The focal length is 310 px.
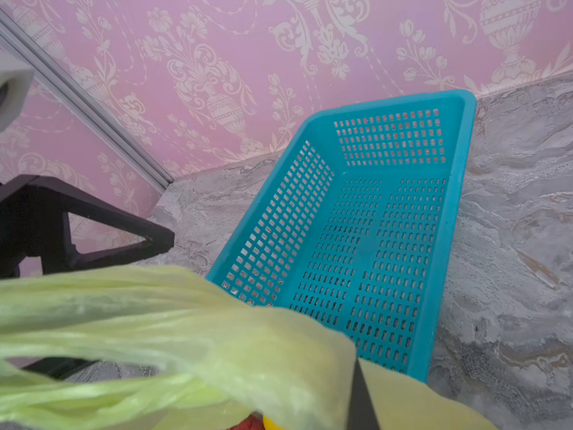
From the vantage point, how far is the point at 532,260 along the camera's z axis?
11.33 inches

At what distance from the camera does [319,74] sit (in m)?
0.555

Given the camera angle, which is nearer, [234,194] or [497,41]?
[497,41]

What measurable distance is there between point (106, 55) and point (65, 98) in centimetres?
15.9

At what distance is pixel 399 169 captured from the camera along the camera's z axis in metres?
0.455

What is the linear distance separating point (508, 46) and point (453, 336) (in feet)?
1.381

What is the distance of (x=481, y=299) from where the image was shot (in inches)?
11.69

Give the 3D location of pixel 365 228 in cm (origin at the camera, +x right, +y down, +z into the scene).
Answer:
(11.6, 1.7, 43.0)

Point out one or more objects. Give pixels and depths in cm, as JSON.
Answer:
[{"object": "turquoise perforated basket", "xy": [463, 160], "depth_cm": 27.9}]

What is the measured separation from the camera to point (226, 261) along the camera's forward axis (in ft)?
1.278

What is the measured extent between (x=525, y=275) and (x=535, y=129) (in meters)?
0.215

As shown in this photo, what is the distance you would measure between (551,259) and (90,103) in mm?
928

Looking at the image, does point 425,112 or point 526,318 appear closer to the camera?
point 526,318

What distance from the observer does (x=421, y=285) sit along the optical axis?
341 millimetres

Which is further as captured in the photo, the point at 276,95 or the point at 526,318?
the point at 276,95

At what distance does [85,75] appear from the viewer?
0.739 m

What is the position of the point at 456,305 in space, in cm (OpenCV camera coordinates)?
(18.1, 8.9, 30.9)

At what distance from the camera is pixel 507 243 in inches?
12.29
